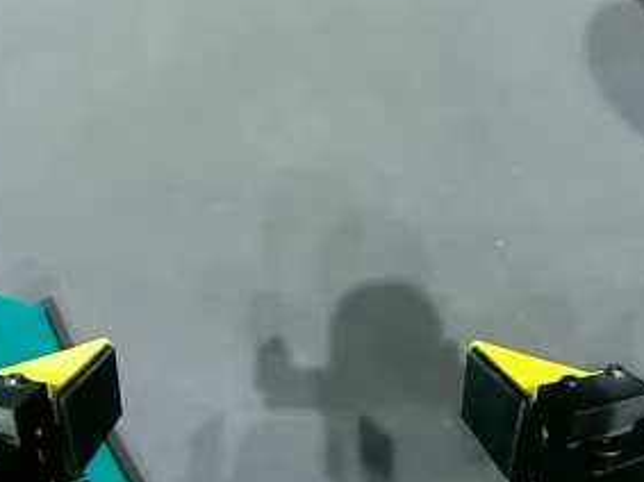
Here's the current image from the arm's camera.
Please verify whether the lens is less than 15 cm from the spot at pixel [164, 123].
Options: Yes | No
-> No
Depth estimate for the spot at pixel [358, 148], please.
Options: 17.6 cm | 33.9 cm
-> 33.9 cm
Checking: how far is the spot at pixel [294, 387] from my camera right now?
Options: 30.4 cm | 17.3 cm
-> 30.4 cm
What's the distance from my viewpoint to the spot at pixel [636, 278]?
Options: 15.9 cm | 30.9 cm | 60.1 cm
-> 30.9 cm
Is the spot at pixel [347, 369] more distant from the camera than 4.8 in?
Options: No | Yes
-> Yes
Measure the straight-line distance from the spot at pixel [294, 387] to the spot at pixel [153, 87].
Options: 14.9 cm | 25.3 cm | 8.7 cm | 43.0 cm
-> 25.3 cm
